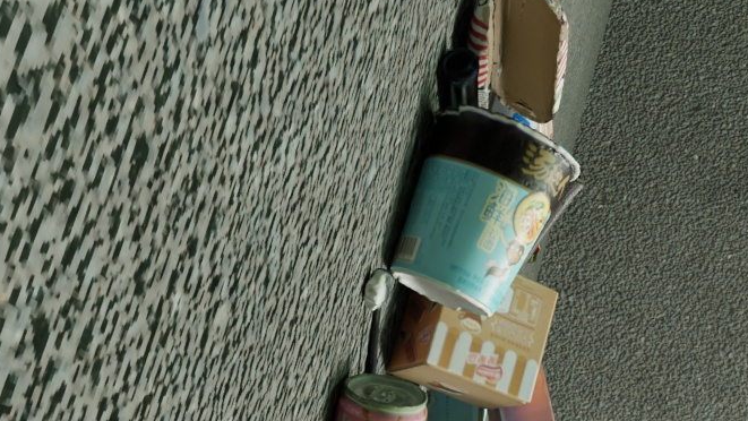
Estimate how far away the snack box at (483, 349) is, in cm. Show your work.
Edges: (402, 316), (542, 358)
True size: about 11.4 cm
Apparent size = sqrt((542 - 402)^2 + (358 - 316)^2) = 146 px
Focal length: about 1040 px
Depth = focal length * true size / apparent size = 1040 * 11.4 / 146 = 81.2 cm
